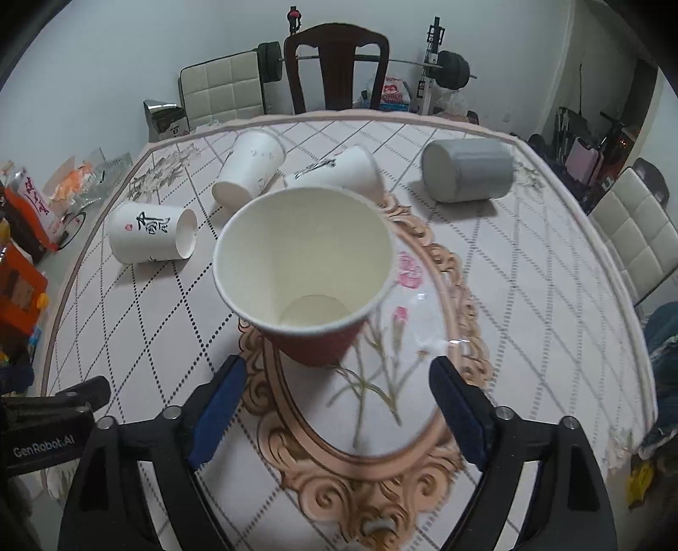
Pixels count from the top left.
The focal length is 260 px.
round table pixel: column 551, row 318
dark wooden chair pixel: column 337, row 64
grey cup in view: True
